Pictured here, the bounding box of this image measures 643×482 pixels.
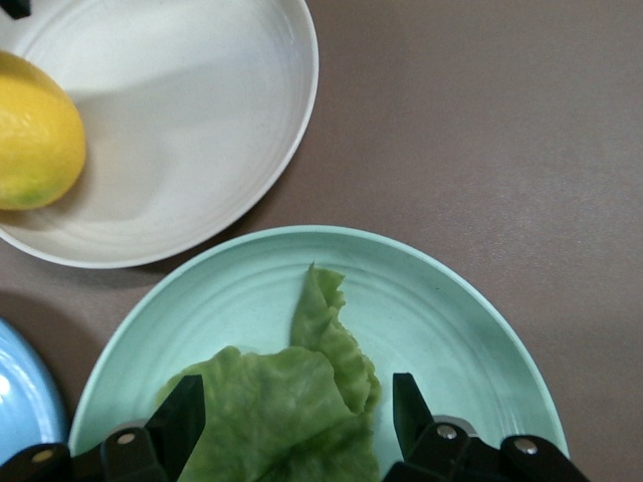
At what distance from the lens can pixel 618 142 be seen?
0.631ft

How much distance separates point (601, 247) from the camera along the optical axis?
7.17 inches

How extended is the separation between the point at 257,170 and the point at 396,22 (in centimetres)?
11.6

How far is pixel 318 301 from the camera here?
6.81 inches

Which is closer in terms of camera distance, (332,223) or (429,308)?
(429,308)

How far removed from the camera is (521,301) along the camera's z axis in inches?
7.08

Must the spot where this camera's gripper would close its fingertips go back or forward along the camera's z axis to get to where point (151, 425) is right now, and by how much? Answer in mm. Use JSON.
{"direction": "back", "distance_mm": 48}

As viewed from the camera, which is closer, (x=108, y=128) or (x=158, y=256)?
(x=158, y=256)

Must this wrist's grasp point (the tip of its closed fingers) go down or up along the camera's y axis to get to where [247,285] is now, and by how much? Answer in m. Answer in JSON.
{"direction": "up", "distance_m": 0.040}

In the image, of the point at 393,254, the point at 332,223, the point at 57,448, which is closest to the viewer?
the point at 57,448

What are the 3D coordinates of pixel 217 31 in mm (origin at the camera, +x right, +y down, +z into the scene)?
(-60, -120, 219)

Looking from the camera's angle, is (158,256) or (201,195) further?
(201,195)

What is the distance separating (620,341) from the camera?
0.173 meters

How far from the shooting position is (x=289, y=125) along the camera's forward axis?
7.78 inches

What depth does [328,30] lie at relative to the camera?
8.63 inches

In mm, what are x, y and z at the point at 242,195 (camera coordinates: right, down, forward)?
(-40, -23, 191)

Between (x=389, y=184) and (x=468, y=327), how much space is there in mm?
79

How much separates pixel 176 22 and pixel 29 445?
230mm

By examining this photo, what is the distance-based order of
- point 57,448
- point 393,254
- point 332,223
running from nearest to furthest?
point 57,448 < point 393,254 < point 332,223

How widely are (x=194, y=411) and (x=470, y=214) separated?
15.0 cm

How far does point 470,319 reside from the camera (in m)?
0.163

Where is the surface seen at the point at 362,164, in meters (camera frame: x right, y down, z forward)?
(0.020, -0.040, 0.201)

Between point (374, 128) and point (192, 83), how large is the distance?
0.341ft

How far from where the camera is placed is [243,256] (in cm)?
17.1

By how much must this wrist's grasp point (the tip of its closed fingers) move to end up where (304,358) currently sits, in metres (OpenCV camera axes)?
(0.003, -0.010, 0.002)

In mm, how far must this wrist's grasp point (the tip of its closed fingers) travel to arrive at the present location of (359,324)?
38

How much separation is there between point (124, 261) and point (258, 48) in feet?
0.440
